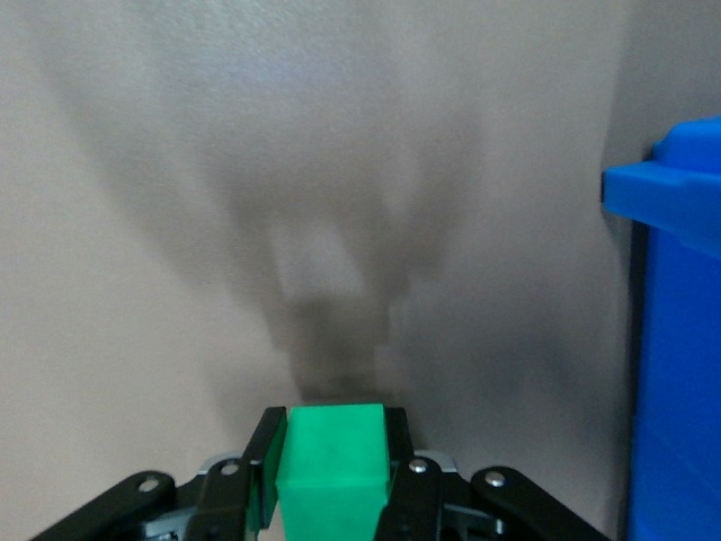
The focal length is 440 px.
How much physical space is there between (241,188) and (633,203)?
0.139 metres

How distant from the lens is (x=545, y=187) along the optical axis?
16.8 centimetres

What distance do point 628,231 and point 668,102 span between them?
0.163 ft

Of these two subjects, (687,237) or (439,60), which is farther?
(439,60)

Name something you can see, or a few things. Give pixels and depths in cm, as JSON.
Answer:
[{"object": "green cube", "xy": [334, 463], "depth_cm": 13.0}]

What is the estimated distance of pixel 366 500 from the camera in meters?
0.126

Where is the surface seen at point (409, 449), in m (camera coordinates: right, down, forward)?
(0.014, 0.052, 0.128)

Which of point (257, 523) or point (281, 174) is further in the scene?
point (281, 174)

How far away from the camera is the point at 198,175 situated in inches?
6.16

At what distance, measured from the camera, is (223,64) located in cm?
14.6

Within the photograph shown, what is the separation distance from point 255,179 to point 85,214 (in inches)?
2.51

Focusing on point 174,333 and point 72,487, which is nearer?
point 174,333

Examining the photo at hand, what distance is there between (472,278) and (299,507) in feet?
0.345

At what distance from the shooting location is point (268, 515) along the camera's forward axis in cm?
12.8

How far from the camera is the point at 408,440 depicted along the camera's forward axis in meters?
0.133

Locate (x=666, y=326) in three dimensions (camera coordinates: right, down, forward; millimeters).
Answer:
(116, 21, 165)

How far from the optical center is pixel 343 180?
0.161 metres

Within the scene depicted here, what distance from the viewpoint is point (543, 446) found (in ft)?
0.688
